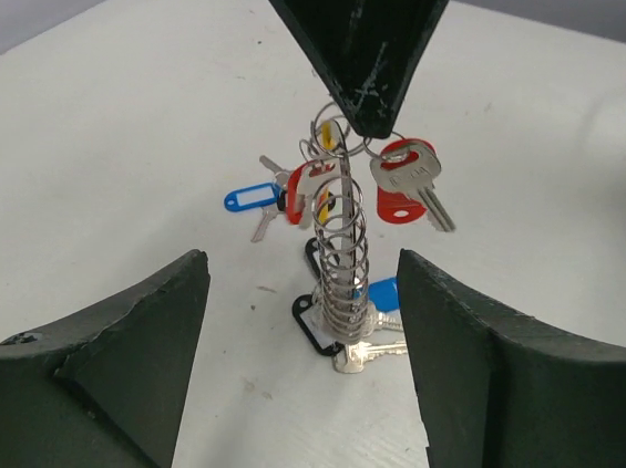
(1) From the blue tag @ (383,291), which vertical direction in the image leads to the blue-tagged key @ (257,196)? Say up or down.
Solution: Up
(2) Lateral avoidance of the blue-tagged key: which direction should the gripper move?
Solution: Right
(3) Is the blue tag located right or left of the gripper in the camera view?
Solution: Right
